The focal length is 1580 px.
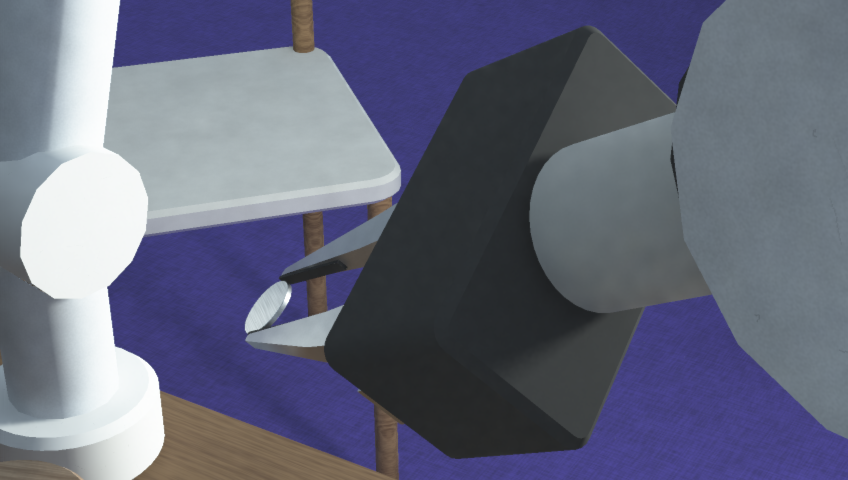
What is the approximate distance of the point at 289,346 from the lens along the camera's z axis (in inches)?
21.19

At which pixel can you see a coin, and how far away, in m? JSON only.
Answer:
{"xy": [268, 306], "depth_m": 0.582}

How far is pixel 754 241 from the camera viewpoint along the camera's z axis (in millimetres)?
314

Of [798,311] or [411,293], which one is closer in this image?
[798,311]

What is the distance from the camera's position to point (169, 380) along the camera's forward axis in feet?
7.269

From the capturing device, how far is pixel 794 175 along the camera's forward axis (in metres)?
0.302

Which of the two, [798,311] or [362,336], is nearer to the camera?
[798,311]

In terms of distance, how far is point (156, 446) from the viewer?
28.24 inches

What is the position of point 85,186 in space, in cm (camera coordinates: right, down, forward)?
(-13.7, -2.2, 64.0)

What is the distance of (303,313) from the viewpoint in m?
2.368

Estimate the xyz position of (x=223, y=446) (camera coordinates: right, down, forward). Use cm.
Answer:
(-9.3, 9.6, 73.2)

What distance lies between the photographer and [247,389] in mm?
2194

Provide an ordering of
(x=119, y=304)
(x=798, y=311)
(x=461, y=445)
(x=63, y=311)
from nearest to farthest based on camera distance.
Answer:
(x=798, y=311), (x=461, y=445), (x=63, y=311), (x=119, y=304)

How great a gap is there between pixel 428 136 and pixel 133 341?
813 mm

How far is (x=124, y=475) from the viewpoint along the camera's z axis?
27.57 inches

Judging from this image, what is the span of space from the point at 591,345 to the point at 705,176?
12.5 centimetres

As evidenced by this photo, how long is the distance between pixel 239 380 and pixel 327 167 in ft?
1.809

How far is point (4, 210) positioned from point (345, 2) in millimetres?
2939
